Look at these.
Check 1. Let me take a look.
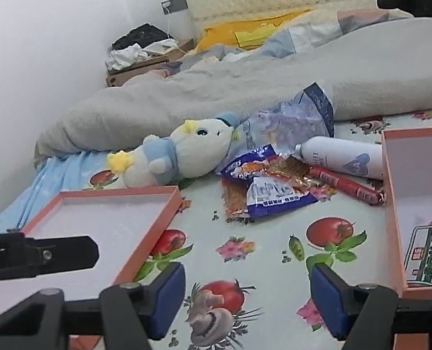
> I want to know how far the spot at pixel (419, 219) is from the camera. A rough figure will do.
463 mm
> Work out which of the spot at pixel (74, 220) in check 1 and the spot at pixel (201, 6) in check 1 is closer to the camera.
the spot at pixel (74, 220) in check 1
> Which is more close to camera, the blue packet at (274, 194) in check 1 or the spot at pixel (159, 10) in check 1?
the blue packet at (274, 194) in check 1
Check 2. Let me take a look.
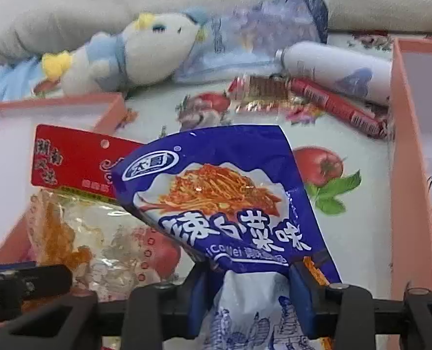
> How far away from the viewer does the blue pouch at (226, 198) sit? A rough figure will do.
155 mm
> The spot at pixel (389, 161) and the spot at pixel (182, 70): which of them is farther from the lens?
the spot at pixel (182, 70)
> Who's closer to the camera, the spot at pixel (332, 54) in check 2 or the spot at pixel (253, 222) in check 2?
the spot at pixel (253, 222) in check 2
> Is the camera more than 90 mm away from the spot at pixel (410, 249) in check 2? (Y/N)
Y
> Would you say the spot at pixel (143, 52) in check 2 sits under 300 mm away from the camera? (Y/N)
N
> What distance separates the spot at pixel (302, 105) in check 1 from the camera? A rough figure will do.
711 mm
